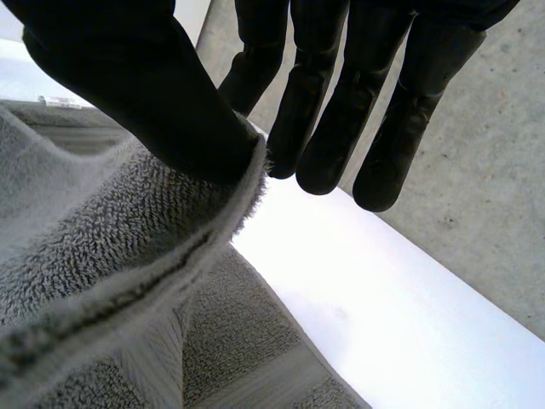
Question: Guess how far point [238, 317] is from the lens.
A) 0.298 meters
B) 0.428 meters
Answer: A

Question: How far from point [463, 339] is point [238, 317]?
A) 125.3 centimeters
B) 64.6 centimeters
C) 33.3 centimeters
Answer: C

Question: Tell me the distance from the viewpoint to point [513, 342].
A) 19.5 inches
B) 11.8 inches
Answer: A

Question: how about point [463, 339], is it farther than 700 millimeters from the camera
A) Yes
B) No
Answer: B

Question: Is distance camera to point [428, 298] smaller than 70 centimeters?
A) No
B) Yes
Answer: B

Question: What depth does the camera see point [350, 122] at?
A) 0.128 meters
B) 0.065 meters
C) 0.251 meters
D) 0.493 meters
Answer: A

